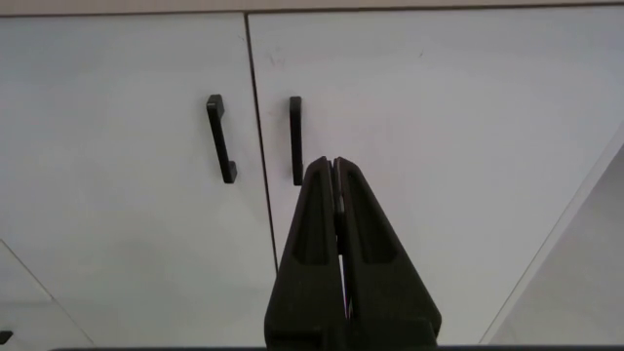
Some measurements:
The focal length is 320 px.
1. which of the spot at <585, 166> and the spot at <60, 28> does the camera see from farther away
Return JSON.
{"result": "spot at <585, 166>"}
2. Camera distance of the spot at <466, 246>? (in centimeters) Return JSON.
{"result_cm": 49.4}
3. Measured from the camera, is the spot at <154, 89> farther than the spot at <425, 174>? Return JSON.
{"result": false}
4. Camera distance of the spot at <135, 118>? (in centimeters) Return JSON.
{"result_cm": 33.9}
5. What is the distance between the camera and the spot at <510, 18>? (in centimeters) Return JSON.
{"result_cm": 28.0}
